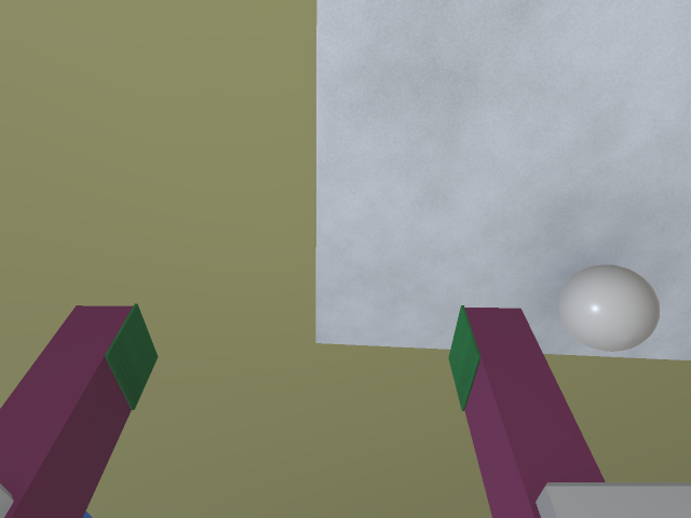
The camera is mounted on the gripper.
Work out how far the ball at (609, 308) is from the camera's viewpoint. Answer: 7.0 inches.
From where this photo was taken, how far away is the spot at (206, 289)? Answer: 8.8 inches.
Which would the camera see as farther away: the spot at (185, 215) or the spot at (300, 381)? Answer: The spot at (300, 381).
